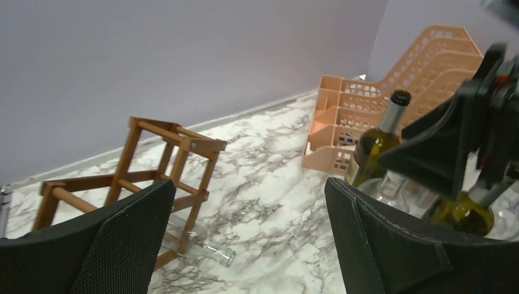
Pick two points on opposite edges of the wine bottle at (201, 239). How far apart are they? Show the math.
Real size ≈ 6.5 cm
Edge pixels: (196, 257), (205, 226)
Size in pixels = sqrt((205 - 196)^2 + (257 - 226)^2) = 32 px
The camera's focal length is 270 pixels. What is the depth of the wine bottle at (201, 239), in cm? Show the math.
Depth = focal length * real size / size in pixels = 270 * 6.5 / 32 = 54.8 cm
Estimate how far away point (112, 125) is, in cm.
67.7
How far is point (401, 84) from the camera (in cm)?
70.7
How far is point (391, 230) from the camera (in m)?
0.079
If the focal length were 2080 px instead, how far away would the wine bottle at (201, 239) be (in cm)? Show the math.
Depth = focal length * real size / size in pixels = 2080 * 6.5 / 32 = 422.5 cm
